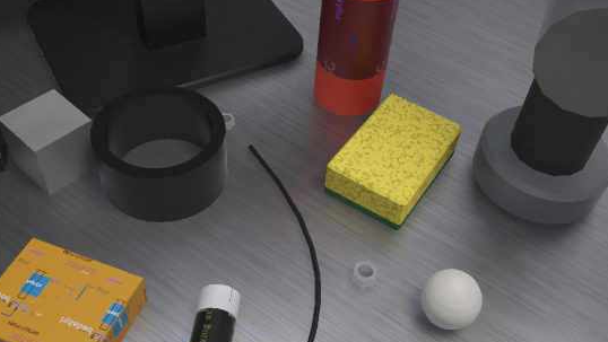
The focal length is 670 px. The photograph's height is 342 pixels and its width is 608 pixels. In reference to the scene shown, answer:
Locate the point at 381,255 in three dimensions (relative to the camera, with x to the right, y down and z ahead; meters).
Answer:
(0.056, 0.062, 0.484)

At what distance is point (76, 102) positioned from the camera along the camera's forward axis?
0.558 m

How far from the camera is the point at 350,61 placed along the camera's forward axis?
21.21 inches

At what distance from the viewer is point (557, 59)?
0.419 m

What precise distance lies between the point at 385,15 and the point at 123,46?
0.242 m

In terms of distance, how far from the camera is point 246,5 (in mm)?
664

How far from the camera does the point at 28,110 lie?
49.7cm

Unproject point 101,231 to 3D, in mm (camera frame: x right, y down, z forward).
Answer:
(-145, 44, 484)

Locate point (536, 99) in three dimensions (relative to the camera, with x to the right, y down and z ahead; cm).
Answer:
(16.5, -5.1, 47.6)

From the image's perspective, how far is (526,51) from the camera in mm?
660

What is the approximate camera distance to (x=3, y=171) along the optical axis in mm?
515

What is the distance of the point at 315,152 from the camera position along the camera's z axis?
1.803 ft

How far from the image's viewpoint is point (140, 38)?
2.028 feet

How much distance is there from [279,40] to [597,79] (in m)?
0.303
